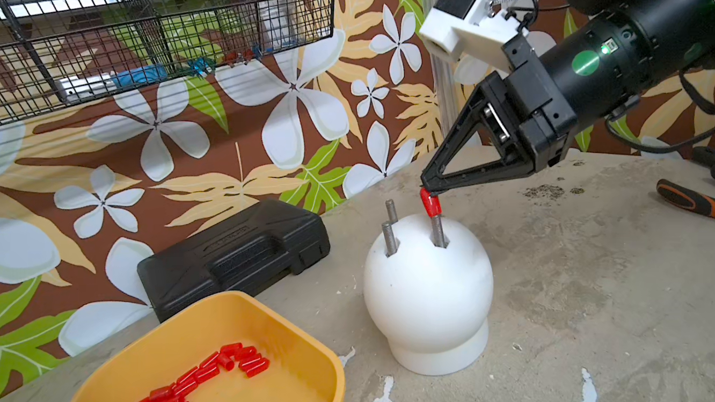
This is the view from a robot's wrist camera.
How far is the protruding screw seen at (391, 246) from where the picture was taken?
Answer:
0.292 metres.
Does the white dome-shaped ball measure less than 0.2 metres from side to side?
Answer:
Yes.
